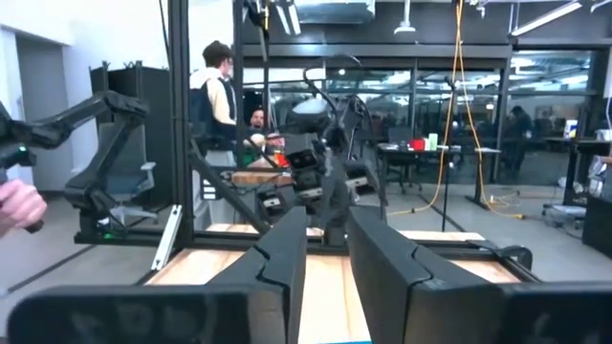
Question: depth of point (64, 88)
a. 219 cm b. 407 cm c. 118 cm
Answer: b

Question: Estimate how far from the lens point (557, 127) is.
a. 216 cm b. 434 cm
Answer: b

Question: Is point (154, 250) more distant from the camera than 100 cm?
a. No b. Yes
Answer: a

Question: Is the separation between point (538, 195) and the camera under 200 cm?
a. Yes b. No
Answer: b

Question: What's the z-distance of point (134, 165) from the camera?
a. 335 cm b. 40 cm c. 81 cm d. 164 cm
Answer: a

